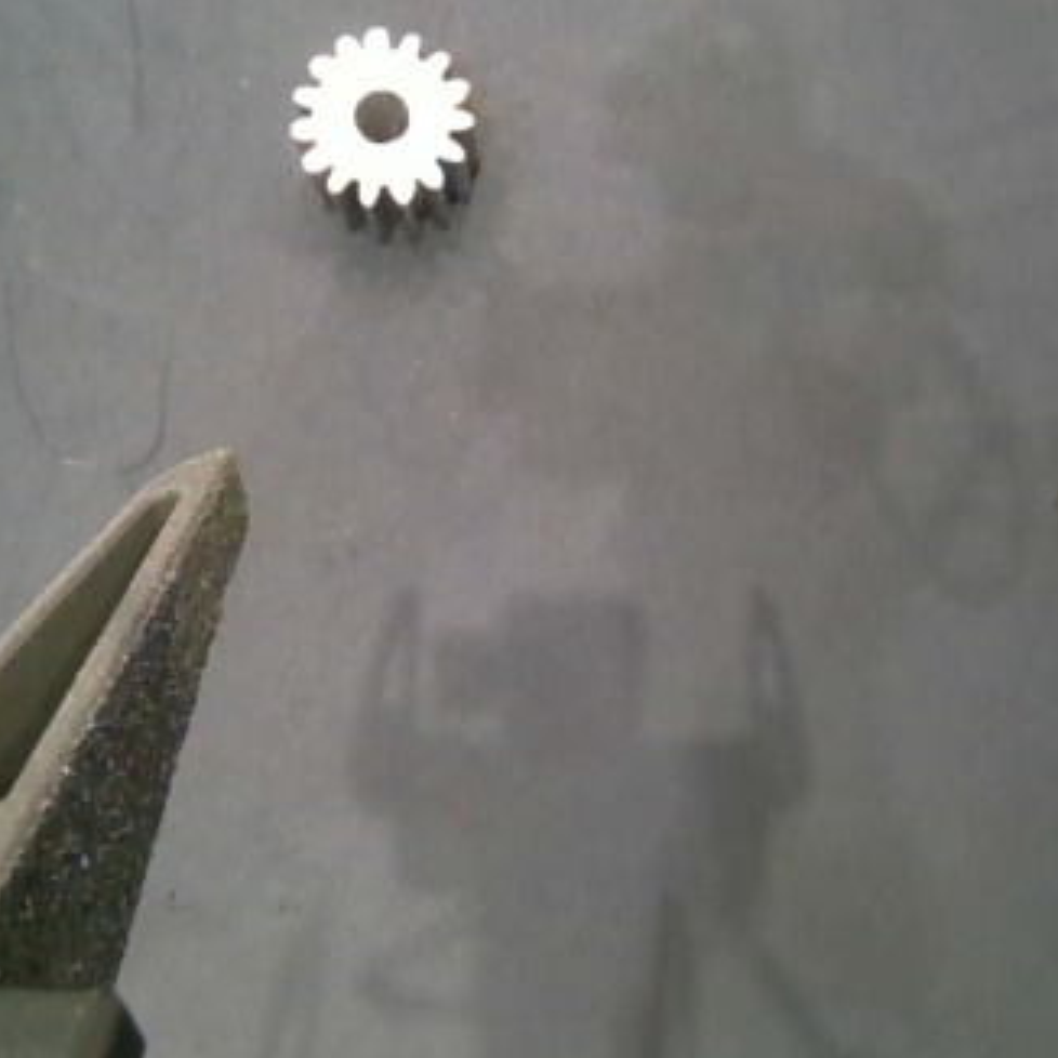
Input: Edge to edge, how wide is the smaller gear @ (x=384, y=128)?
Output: 4.8 centimeters
